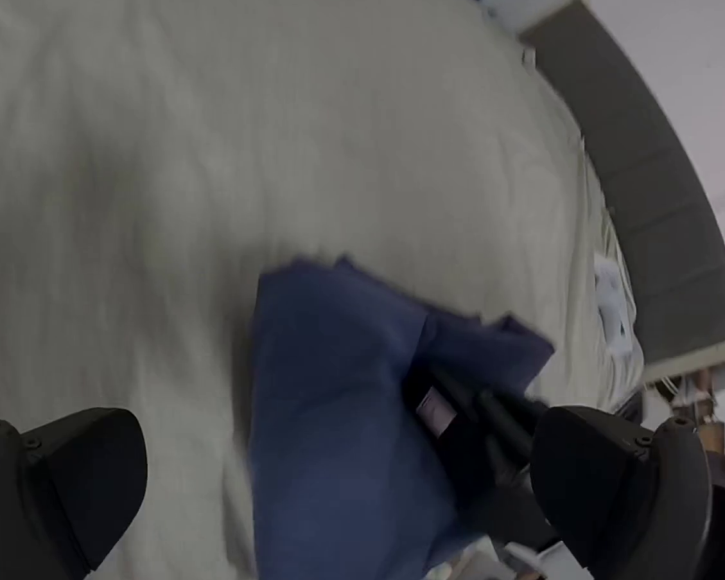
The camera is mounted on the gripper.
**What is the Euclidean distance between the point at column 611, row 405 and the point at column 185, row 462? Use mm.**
686

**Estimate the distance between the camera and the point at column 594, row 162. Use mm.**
802

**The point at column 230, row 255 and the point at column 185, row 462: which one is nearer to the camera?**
point at column 185, row 462

